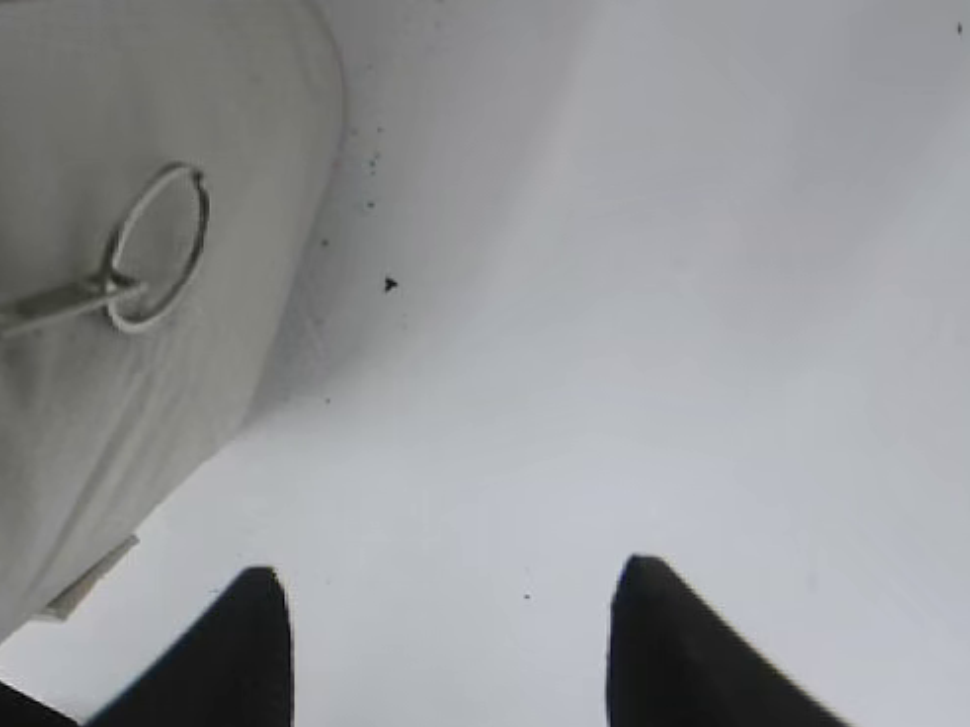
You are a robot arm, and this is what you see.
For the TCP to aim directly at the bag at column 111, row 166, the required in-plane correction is 2.0 inches to the left and 1.9 inches up.
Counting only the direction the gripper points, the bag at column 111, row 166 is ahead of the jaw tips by 2.2 inches.
